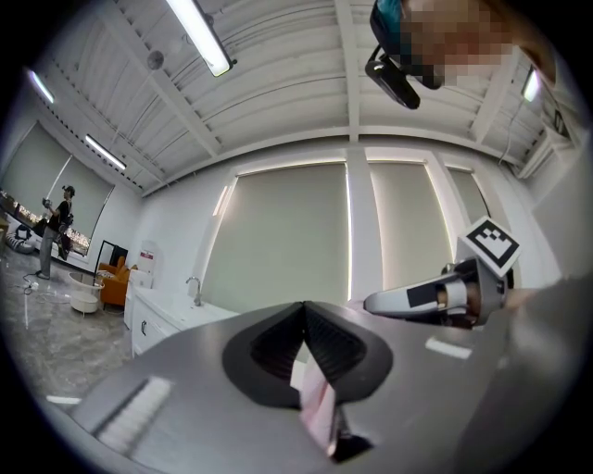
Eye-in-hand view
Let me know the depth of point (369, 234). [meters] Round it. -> 1.0 meters
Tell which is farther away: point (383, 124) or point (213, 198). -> point (213, 198)
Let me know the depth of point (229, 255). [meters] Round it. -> 1.4 meters
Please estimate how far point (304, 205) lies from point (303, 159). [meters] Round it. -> 0.6 meters
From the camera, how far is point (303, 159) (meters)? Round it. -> 1.6 meters
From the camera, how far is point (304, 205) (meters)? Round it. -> 1.4 meters
